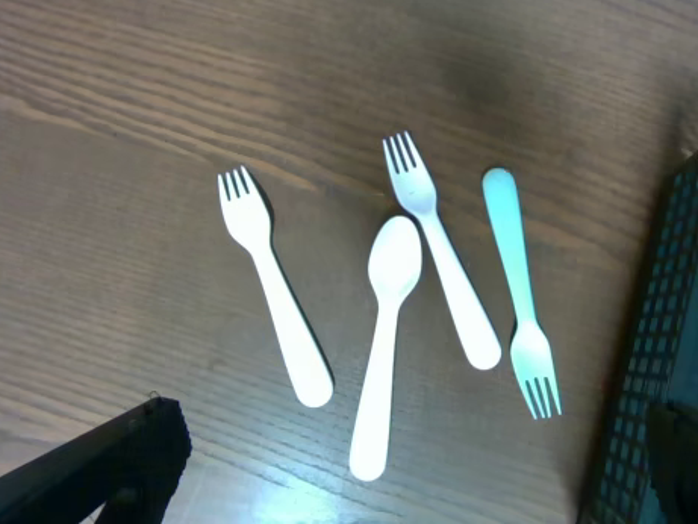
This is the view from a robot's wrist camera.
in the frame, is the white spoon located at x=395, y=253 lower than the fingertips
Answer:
no
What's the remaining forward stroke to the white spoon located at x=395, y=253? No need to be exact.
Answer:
0.21 metres
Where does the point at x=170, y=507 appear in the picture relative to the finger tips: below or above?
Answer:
below
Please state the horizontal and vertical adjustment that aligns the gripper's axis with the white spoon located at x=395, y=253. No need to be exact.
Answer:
left 0.01 metres, down 0.07 metres
